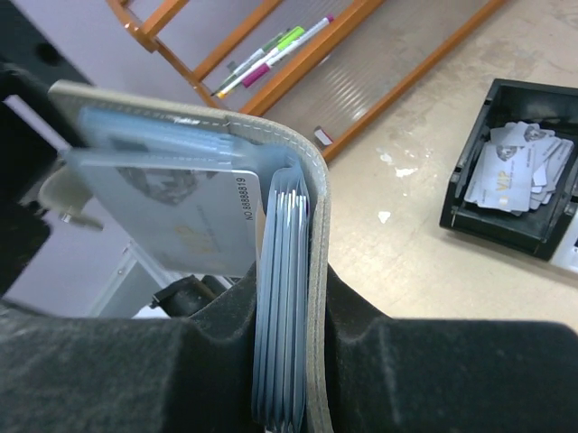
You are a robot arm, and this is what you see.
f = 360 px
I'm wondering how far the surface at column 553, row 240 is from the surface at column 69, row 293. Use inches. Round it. 29 in
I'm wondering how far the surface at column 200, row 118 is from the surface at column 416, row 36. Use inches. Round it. 23 in
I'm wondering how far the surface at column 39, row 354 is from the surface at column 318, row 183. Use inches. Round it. 3 in
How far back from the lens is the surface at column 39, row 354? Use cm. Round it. 3 cm
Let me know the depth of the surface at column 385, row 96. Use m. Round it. 0.56 m
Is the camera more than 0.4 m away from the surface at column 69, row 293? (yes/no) yes
